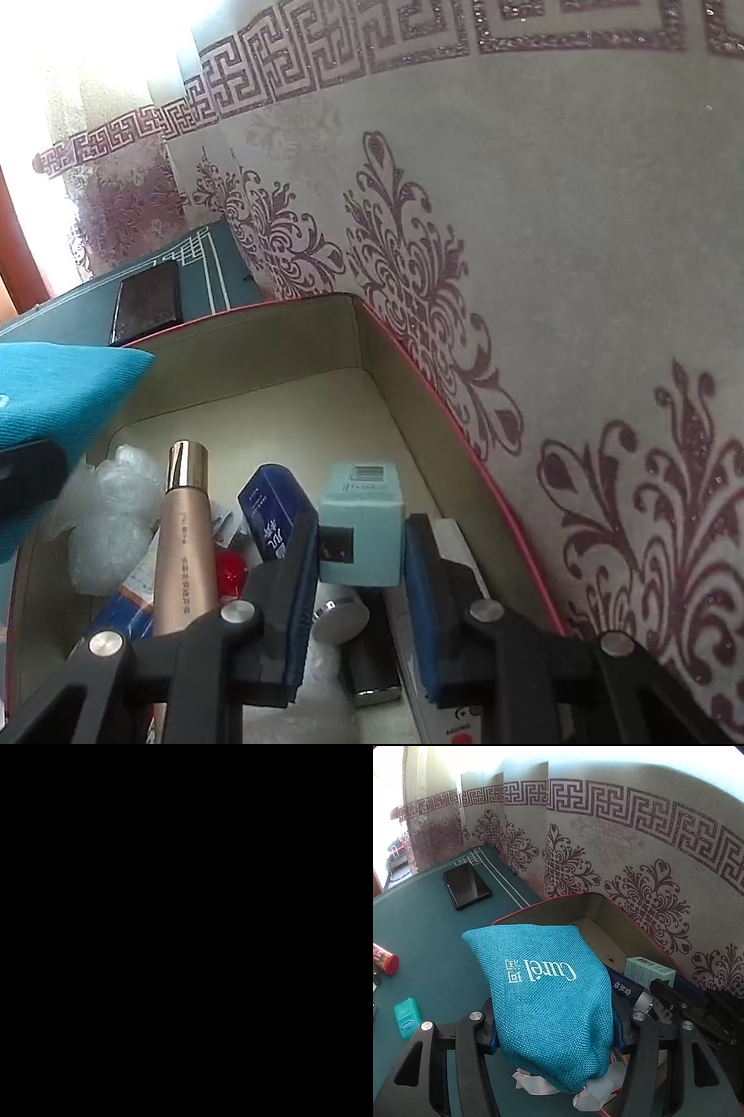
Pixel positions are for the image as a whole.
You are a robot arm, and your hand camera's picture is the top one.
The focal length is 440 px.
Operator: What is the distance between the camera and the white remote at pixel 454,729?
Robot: 107 mm.
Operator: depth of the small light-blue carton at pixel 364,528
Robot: 110 mm.
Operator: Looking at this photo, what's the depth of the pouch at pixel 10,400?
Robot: 109 mm.
